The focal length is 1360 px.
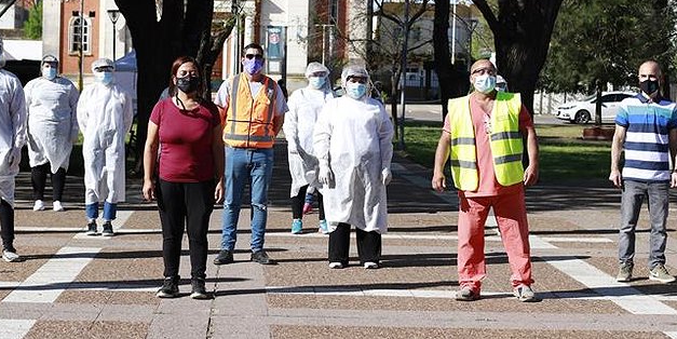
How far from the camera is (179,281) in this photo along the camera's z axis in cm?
1001

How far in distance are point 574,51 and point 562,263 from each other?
40981 millimetres

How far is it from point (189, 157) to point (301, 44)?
52426 millimetres

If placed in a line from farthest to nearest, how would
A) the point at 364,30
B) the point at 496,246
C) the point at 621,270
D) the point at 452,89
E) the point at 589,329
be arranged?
1. the point at 364,30
2. the point at 452,89
3. the point at 496,246
4. the point at 621,270
5. the point at 589,329

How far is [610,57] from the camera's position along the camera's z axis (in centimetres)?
4992

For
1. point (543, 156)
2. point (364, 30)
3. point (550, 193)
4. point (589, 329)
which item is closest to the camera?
point (589, 329)

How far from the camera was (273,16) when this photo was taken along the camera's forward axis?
6384 centimetres

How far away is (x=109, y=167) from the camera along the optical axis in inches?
556

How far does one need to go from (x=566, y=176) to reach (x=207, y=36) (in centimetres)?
798

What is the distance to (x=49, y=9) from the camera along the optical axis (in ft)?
238

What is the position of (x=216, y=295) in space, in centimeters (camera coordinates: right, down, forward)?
(-89, 91, 986)

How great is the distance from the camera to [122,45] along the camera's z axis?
6716 centimetres

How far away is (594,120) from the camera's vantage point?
64981 mm

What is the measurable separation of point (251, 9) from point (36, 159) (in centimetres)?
4699

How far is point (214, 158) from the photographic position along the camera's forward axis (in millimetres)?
9787

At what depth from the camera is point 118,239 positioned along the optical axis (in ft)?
44.7

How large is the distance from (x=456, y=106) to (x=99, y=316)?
10.2ft

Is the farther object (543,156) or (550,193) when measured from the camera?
(543,156)

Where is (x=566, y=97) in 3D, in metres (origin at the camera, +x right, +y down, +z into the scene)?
(12.66, -3.99, 76.26)

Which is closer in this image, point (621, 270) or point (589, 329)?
point (589, 329)

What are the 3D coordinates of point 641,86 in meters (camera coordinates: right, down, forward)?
(2.47, -0.67, 11.17)

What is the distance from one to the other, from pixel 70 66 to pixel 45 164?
56649mm
